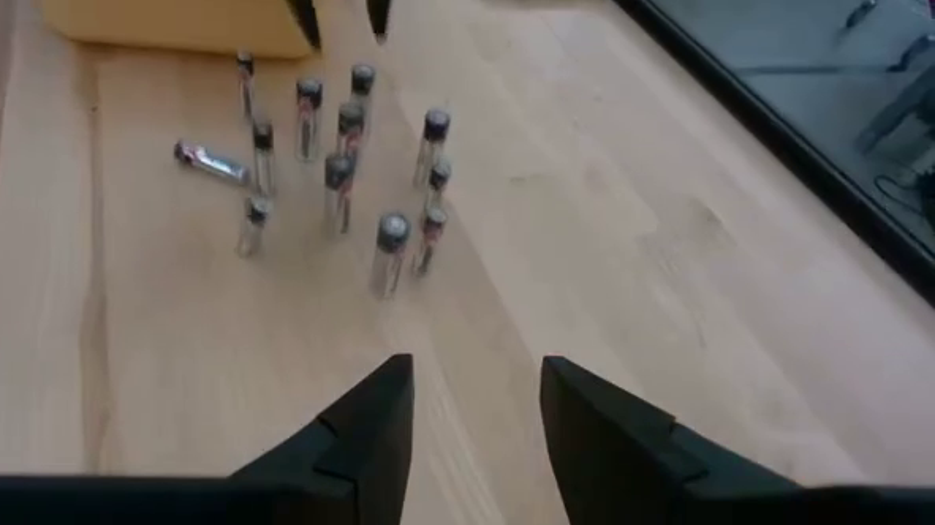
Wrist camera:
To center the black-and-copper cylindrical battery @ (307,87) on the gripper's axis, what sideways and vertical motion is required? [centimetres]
7.9 cm to the left, then 5.8 cm up
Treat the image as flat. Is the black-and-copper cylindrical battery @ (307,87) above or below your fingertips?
above
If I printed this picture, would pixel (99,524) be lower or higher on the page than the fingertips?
lower
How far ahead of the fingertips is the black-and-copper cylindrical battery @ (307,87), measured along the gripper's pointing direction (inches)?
7.9 in
